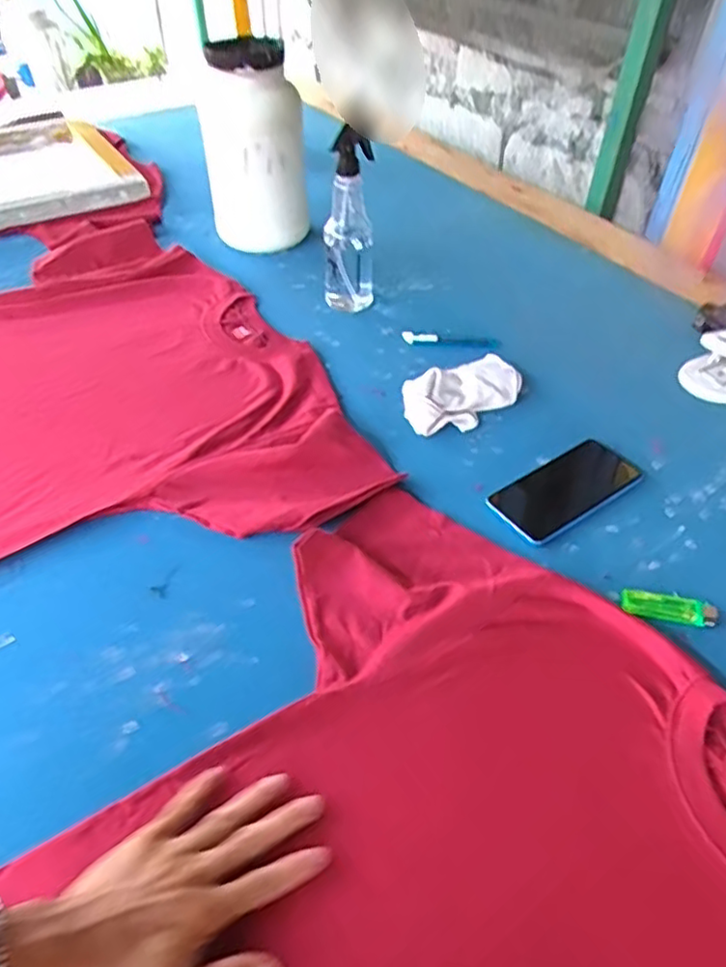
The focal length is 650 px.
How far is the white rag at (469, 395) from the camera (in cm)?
77.8
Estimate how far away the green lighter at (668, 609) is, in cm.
58.0
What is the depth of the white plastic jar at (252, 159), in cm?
101.5
